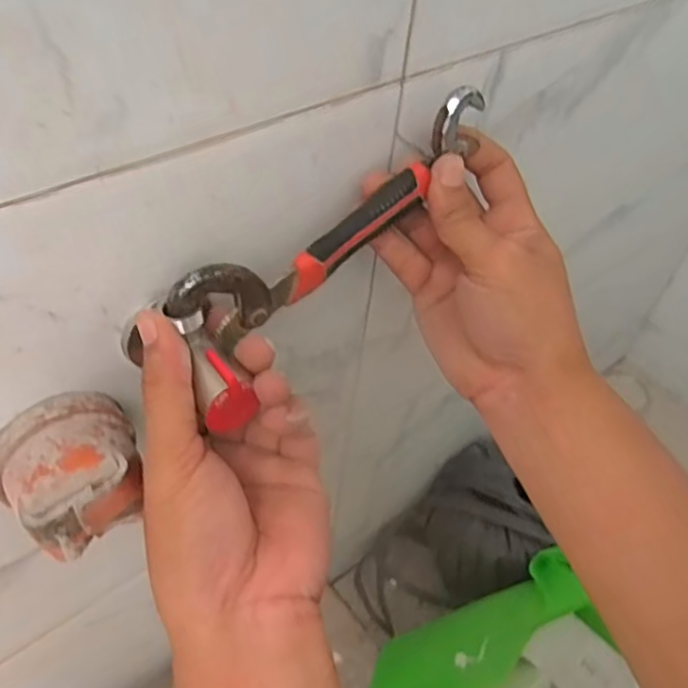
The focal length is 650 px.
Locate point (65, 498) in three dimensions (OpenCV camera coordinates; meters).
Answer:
(-0.115, 0.064, 0.267)

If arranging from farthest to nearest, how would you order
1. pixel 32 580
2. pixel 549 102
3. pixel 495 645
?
pixel 495 645
pixel 549 102
pixel 32 580

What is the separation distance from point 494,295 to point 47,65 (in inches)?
8.02

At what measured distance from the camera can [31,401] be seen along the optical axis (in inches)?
11.21

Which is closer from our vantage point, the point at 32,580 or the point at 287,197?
the point at 287,197

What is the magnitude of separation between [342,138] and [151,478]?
17.7 centimetres

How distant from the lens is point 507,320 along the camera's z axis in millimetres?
305

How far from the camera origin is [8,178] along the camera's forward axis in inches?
8.57

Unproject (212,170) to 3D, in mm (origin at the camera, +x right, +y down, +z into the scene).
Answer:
(-55, -72, 269)

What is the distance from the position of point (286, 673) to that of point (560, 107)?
372mm

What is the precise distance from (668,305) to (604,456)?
724mm

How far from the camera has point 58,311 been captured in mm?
262

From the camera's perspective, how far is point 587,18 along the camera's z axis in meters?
0.386

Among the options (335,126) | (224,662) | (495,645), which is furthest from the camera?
(495,645)

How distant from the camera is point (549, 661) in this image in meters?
0.579

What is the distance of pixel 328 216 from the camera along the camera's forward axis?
33.2cm

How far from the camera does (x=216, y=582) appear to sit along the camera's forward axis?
0.249m

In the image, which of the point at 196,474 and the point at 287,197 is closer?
the point at 196,474

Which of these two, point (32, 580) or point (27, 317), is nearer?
point (27, 317)

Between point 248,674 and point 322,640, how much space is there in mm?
35

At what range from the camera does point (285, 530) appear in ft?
0.901

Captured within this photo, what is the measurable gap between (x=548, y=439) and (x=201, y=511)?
16.5cm

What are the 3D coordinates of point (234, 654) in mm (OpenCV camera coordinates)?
(-41, 117, 244)
